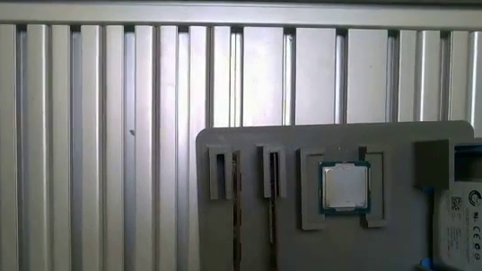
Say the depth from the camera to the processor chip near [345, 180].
About 24.8 centimetres.
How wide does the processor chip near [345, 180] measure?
About 3.4 centimetres.
